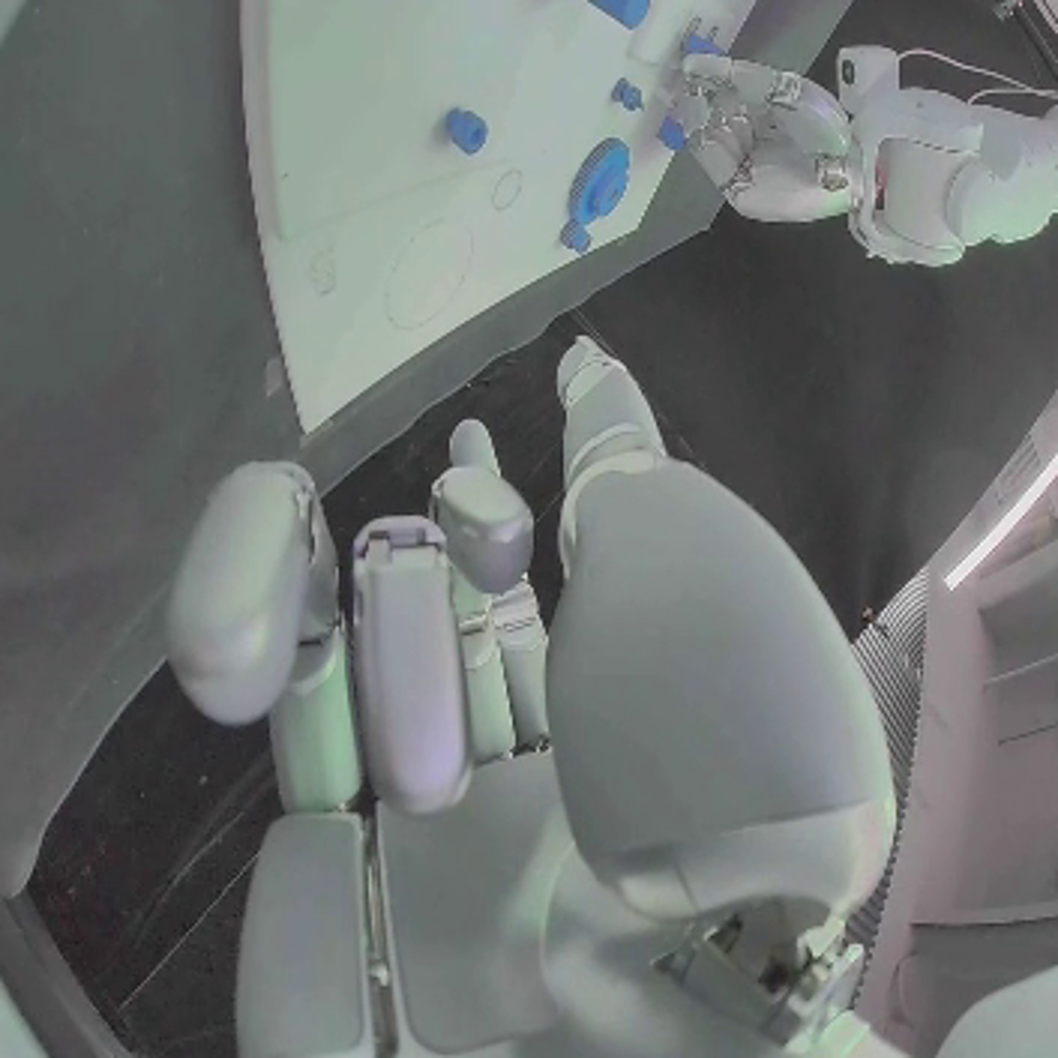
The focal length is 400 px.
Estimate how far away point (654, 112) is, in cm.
27.1
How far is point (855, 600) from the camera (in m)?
1.090
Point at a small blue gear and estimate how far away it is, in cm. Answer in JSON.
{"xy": [600, 181], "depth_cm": 25.9}
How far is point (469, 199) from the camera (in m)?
0.190
